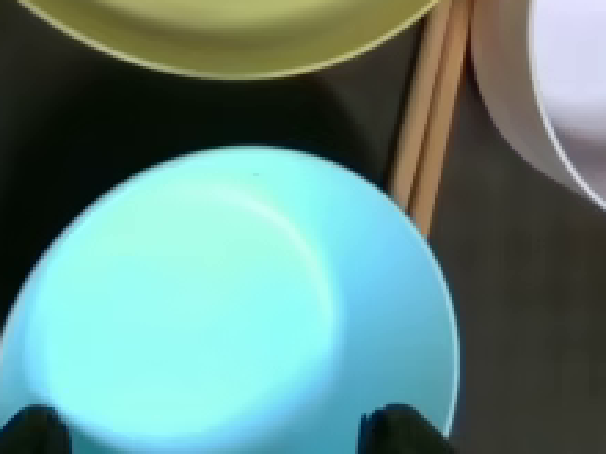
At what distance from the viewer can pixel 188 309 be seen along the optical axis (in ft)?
0.84

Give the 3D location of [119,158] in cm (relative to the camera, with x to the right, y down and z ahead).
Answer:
(-5.1, -1.9, 24.5)

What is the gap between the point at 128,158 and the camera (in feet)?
0.81

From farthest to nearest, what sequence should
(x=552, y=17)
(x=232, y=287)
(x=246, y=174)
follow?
(x=552, y=17)
(x=232, y=287)
(x=246, y=174)

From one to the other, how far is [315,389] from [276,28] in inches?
4.21

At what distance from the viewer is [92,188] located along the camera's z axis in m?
0.24

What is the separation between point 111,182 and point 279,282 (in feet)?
0.19

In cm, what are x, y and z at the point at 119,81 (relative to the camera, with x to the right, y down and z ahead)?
(-5.1, -4.0, 24.1)

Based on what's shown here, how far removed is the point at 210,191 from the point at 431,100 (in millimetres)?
76

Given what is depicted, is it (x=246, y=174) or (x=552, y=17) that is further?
(x=552, y=17)

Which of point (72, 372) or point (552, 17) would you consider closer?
point (72, 372)

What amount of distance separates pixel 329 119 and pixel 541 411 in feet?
0.42

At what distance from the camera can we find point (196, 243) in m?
0.25

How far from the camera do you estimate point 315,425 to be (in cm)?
27.2

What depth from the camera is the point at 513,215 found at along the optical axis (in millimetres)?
301

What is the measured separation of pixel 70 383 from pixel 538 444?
6.41 inches

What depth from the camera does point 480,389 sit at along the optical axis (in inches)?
12.06

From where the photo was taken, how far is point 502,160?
0.971 feet

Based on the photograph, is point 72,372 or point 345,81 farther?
point 345,81

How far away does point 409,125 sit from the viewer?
0.28m

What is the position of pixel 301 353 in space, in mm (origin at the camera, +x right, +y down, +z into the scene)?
(-1, 37, 273)

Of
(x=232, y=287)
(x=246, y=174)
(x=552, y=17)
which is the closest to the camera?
(x=246, y=174)
